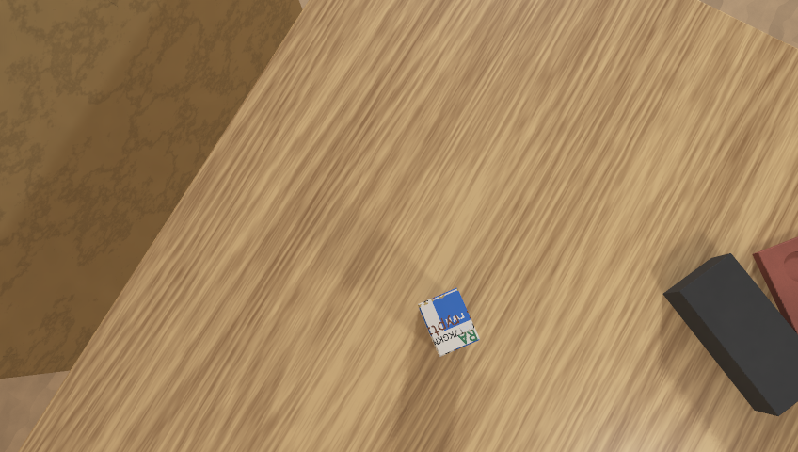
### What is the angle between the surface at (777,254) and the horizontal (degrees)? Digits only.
0

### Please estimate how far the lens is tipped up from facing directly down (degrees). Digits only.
10

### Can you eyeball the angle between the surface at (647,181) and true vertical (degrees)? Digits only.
90

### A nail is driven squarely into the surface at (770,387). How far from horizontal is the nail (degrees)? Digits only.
90

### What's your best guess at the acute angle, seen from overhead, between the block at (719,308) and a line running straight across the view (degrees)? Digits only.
55

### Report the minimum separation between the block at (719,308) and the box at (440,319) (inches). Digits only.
6.7

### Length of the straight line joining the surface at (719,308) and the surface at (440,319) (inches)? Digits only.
9.3

